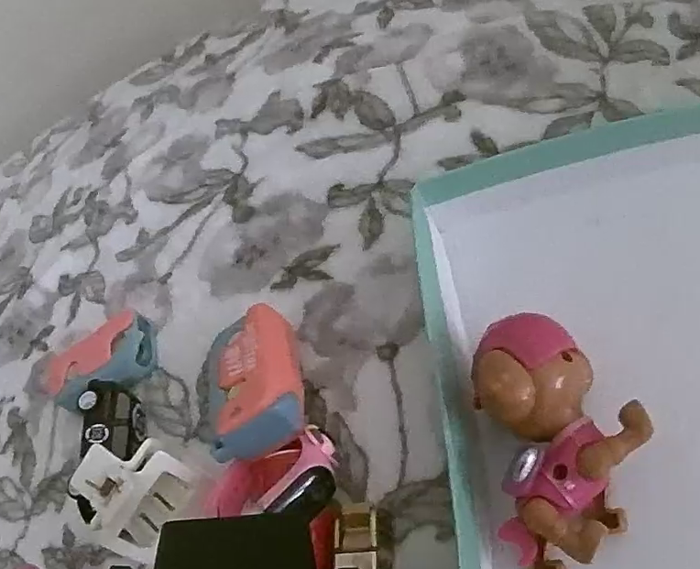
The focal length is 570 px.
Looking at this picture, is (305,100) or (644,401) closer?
(644,401)

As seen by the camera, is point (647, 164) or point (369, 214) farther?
point (369, 214)

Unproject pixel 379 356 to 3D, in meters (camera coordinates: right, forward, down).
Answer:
(0.012, 0.227, 0.029)

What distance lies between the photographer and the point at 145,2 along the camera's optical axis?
47.0 centimetres

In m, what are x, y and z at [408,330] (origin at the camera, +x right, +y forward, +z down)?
(0.024, 0.229, 0.018)

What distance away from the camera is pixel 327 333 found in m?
0.244

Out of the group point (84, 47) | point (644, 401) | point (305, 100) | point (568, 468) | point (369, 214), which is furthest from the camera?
point (84, 47)

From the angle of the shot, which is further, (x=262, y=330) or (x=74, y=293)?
(x=74, y=293)

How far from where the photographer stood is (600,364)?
18.6 cm

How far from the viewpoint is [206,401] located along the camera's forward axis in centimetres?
25.2

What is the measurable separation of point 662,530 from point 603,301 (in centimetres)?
8.3

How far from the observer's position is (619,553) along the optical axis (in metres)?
0.150

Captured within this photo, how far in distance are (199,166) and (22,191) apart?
0.268 m

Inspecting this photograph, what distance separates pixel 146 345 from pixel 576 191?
0.224 metres

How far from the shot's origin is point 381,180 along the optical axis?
0.276m

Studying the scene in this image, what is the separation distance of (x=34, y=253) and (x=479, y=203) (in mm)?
358

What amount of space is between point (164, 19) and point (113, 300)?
1.037ft

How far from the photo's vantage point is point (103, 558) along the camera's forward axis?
0.228 m

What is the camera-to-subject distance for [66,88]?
1.752 ft

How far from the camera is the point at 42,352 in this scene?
1.102 ft

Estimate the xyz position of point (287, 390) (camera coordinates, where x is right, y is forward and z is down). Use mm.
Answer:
(-22, 198, 38)

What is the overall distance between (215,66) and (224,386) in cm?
30.4

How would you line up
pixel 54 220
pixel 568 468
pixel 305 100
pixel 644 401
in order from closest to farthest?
pixel 568 468, pixel 644 401, pixel 305 100, pixel 54 220
